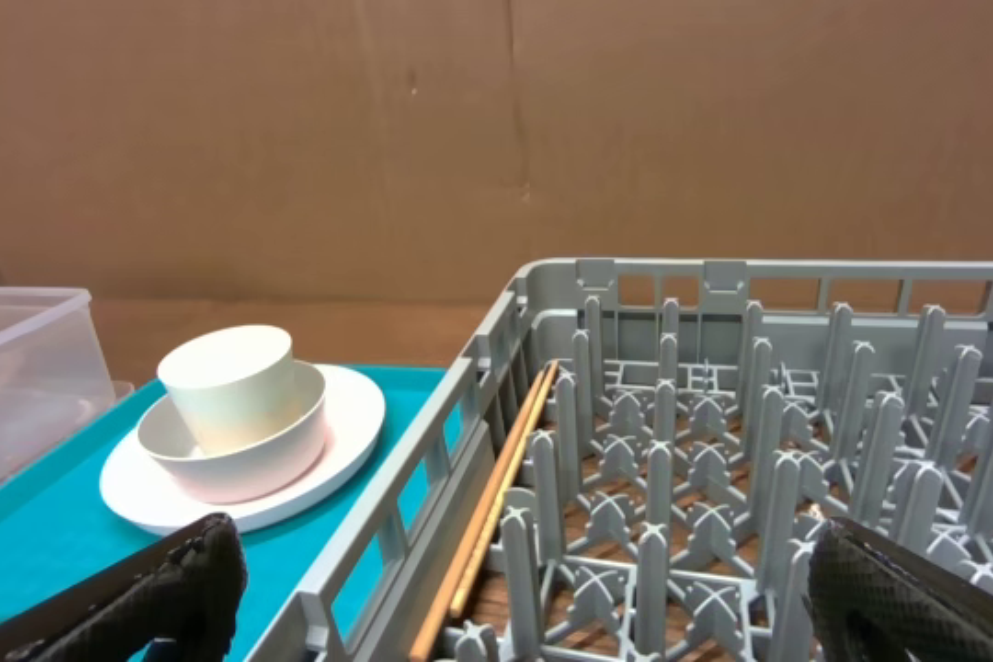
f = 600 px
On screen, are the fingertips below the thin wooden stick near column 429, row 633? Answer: No.
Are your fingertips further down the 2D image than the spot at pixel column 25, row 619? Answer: No.
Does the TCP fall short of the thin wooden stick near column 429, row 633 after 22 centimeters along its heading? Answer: No.
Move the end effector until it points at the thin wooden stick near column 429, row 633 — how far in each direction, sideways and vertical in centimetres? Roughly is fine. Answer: 4 centimeters left and 16 centimeters down.
